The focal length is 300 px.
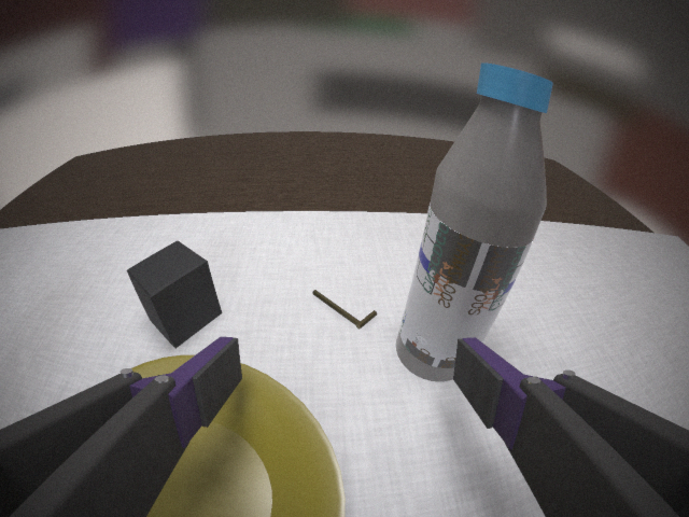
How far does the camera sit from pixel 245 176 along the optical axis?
266.4 centimetres

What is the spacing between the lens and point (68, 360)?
0.473 ft

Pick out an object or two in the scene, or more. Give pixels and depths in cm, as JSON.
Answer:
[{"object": "hex key", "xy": [345, 312], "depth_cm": 20.4}, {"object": "bottle", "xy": [477, 222], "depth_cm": 10.6}, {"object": "block", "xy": [176, 292], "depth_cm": 15.8}, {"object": "plate", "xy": [252, 457], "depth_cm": 12.0}]

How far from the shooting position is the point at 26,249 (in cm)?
23.9

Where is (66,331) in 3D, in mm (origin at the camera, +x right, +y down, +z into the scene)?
(-220, 57, 163)

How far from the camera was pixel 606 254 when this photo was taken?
0.984 ft

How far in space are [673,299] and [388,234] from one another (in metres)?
0.405

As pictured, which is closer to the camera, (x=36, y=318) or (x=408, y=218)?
(x=36, y=318)

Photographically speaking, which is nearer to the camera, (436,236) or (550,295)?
(436,236)

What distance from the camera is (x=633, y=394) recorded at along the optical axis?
0.457 ft

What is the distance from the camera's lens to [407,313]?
0.163 metres

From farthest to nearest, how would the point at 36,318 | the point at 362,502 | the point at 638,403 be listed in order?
the point at 36,318
the point at 638,403
the point at 362,502

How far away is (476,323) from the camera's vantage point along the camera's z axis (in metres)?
0.134

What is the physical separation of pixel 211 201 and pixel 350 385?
2363 millimetres

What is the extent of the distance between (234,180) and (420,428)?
2.767 m

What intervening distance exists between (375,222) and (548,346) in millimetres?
205

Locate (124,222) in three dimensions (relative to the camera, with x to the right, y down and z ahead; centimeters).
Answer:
(-26.4, -4.3, 29.5)

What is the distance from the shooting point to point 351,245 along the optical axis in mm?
278
